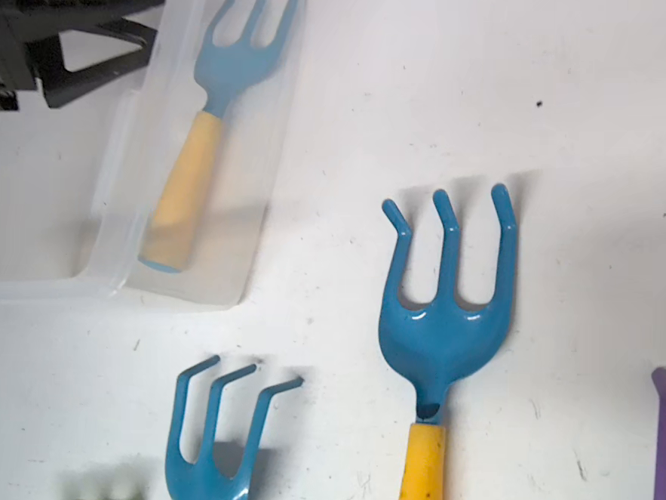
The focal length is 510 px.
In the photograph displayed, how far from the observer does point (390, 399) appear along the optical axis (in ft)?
0.867

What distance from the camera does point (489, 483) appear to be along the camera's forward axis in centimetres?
22.2

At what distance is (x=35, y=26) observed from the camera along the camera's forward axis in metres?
0.318

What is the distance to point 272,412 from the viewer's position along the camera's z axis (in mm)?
301

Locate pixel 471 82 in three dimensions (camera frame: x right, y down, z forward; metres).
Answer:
(0.082, -0.091, 0.293)

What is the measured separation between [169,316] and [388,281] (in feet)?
0.532

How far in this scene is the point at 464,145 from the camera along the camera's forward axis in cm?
28.3

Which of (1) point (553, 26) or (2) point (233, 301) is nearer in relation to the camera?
(1) point (553, 26)

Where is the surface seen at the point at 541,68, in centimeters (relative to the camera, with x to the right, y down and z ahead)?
(11.7, -9.4, 27.1)

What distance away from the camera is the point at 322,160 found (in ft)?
1.105

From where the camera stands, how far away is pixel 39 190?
49.2 centimetres

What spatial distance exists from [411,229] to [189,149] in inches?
4.71

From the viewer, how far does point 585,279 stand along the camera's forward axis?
8.81 inches

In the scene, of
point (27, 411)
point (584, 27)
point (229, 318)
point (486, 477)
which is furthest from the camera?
point (27, 411)

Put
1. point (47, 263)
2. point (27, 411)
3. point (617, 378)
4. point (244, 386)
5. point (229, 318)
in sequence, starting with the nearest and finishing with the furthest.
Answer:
point (617, 378), point (244, 386), point (229, 318), point (27, 411), point (47, 263)

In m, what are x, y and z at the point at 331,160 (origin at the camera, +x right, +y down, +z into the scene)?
(0.003, -0.051, 0.333)

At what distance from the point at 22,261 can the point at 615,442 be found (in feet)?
1.499

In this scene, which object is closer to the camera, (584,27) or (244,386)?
(584,27)

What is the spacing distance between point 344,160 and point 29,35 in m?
0.169

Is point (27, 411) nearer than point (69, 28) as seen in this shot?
No

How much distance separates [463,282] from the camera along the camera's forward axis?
25.9cm

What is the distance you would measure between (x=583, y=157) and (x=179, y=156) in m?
0.203
